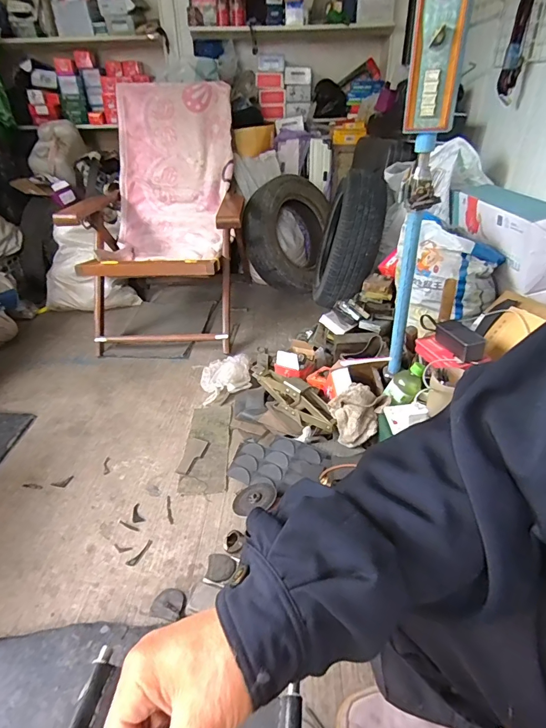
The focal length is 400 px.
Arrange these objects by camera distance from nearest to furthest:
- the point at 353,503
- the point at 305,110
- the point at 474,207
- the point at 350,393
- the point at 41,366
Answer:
1. the point at 353,503
2. the point at 350,393
3. the point at 474,207
4. the point at 41,366
5. the point at 305,110

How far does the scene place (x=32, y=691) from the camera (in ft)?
1.97

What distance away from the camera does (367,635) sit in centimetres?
25.7

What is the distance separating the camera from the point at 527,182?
128.8 centimetres

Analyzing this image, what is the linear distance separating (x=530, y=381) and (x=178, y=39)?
201.1cm

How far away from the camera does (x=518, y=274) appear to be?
1.09m

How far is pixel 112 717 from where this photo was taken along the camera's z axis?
229 mm

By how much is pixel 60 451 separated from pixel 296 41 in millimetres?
1894

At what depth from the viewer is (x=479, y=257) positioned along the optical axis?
1109mm

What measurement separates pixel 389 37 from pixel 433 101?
51.90 inches

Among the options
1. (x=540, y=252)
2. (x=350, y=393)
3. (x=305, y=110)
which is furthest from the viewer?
(x=305, y=110)

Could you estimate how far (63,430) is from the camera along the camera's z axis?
3.624ft

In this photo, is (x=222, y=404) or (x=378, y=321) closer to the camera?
(x=222, y=404)

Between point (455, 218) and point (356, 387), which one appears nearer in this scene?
point (356, 387)

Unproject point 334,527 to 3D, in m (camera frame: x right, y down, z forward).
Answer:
(0.041, 0.109, 0.266)

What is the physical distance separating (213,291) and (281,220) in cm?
46.7

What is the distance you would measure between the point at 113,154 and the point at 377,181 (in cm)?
105.2

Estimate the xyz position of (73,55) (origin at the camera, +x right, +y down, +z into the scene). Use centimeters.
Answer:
(-81.8, -126.8, 164.3)

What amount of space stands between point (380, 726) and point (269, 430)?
2.072 feet

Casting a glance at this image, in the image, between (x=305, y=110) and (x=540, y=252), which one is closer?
(x=540, y=252)

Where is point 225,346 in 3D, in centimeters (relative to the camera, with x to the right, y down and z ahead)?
(-17.1, -6.4, 144.8)

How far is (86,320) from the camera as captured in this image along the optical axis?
5.317 ft

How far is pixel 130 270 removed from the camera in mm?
1249
